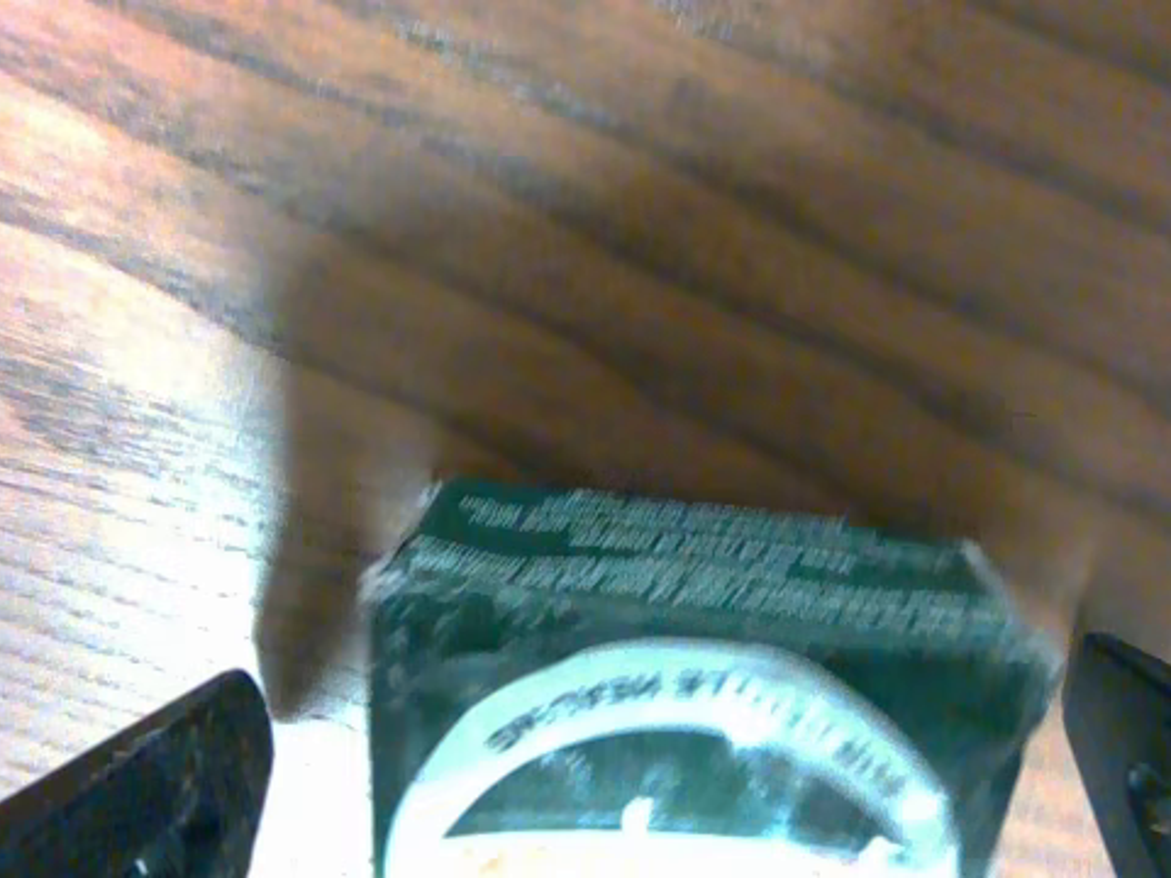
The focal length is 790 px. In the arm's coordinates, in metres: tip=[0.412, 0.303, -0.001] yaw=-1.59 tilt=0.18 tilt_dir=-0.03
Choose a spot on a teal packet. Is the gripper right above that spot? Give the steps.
Teal packet: at (698, 686)
Where the gripper would land: (645, 725)
Offset right in the image ≈ 0.005 m
Offset up in the image ≈ 0.018 m
Image right, in the arm's axes = (cos(yaw), sin(yaw)) = (cos(-1.59), sin(-1.59)) = (-0.019, -1.000)
Image up, in the arm's axes = (-sin(yaw), cos(yaw)) = (1.000, -0.019)
Move = offset right · image right + offset up · image up = 0.005 · (-0.019, -1.000) + 0.018 · (1.000, -0.019) = (0.018, -0.005) m
Goal = tip + move = (0.412, 0.303) + (0.018, -0.005) = (0.430, 0.298) m
Distance to move = √(0.018² + (-0.005)²) = 0.019 m
Lined up (within 0.02 m)? 0.019 < 0.02, so yes
